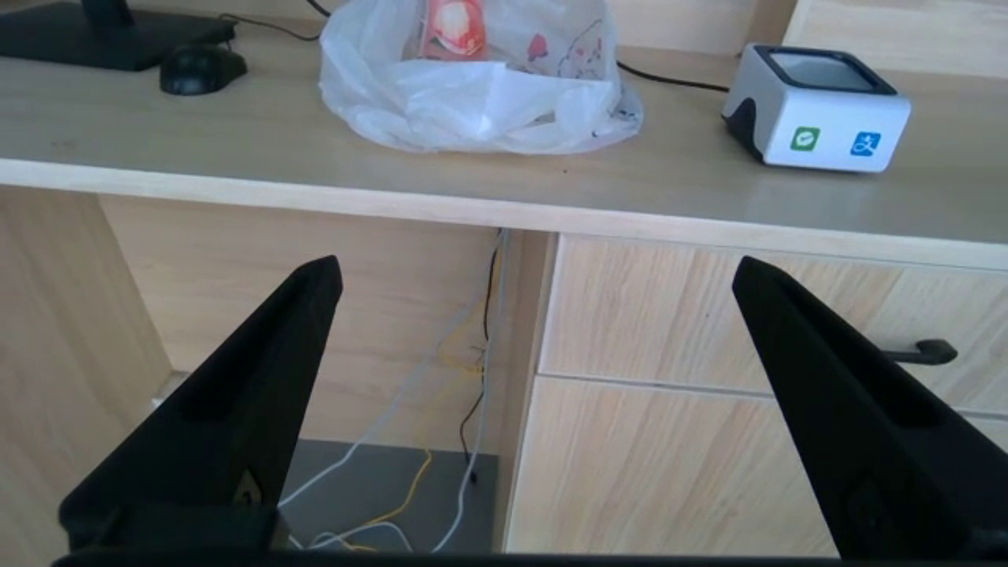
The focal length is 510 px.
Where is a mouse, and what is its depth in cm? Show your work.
Pixel: (200, 68)
Opposite edges: (161, 70), (246, 70)
Size in pixels = 246 - 161 = 85 px
Physical size ~ 7.0 cm
Distance from the camera = focal length * physical size / size in pixels = 510 * 7.0 / 85 = 42.0 cm
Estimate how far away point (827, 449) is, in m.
0.093
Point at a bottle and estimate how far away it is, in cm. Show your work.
Pixel: (452, 41)
Opposite edges: (424, 30), (485, 30)
Size in pixels = 485 - 424 = 61 px
Physical size ~ 5.3 cm
Distance from the camera = focal length * physical size / size in pixels = 510 * 5.3 / 61 = 44.3 cm
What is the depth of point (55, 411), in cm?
84.4
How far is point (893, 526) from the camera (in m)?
0.076
